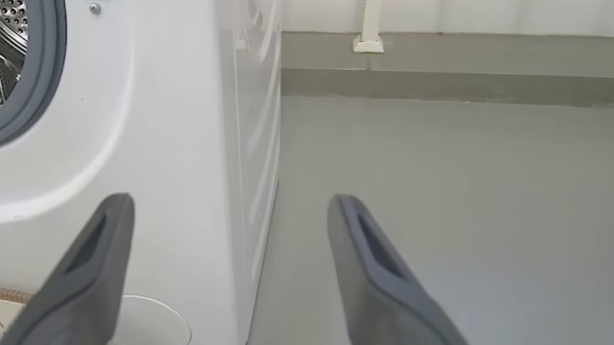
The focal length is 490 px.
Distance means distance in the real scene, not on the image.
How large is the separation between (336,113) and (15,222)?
760 mm

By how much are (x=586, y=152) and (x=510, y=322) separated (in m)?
0.48

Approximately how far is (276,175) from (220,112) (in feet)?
1.50

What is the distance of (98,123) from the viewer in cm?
39.8

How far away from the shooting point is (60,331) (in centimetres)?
6.5

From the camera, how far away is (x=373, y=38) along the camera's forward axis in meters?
1.18

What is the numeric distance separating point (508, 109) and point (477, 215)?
39.0 centimetres

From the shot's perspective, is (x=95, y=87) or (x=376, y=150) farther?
(x=376, y=150)

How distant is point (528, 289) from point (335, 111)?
53.2 cm

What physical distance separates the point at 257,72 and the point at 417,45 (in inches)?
32.05

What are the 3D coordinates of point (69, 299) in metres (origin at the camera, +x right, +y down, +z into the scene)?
(-0.035, 0.019, 0.069)

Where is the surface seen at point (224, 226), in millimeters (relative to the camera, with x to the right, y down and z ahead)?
(-73, 48, 437)

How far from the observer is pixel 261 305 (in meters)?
0.67

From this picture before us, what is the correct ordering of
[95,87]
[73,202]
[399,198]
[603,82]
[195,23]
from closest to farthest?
[195,23] < [95,87] < [73,202] < [399,198] < [603,82]

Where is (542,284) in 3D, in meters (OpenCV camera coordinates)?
(0.307, 0.147, 0.737)

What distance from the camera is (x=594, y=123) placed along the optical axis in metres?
1.10

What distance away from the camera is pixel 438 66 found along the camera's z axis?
115.2 centimetres

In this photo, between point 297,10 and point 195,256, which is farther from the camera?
point 297,10

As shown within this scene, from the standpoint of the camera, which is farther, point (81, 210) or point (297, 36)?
point (297, 36)

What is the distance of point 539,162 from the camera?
0.98 metres

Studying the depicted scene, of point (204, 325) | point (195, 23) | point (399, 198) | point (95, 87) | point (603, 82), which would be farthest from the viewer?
point (603, 82)

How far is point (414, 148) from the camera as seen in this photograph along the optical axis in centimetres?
100.9

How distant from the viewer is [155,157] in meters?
0.40
